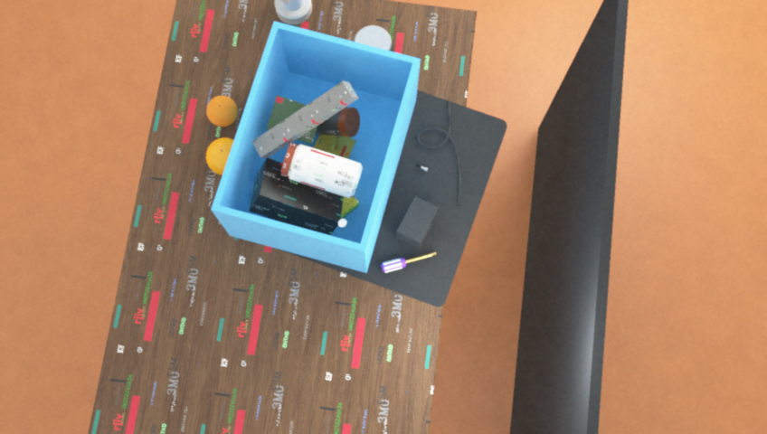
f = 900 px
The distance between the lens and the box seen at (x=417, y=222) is 1.8 metres.
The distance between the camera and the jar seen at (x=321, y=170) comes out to 1.7 metres.
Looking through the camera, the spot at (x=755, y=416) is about 2.5 metres away.
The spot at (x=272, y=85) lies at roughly 1.9 metres from the camera.
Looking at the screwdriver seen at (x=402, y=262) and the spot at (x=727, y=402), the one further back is the spot at (x=727, y=402).
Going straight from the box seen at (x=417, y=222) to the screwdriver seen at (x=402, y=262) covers 0.1 metres.
